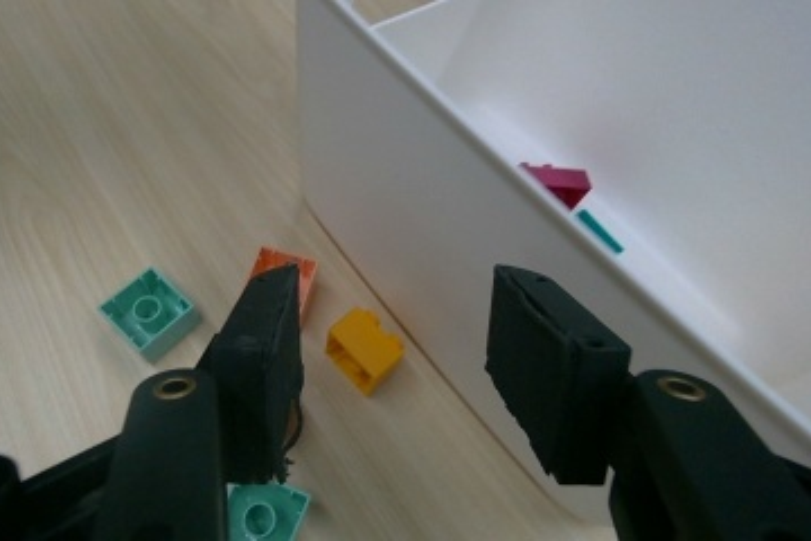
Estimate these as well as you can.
Suppose a robot must pull the teal block at pixel (149, 312), not push it, so it ends up further off-centre in the image. Which side of the teal block at pixel (149, 312) should the gripper hold, left or right?
Left
To widen the gap between the teal block at pixel (149, 312) and the yellow block at pixel (366, 350) by moving only the yellow block at pixel (366, 350), should it be shoved left or right in the image?
Right
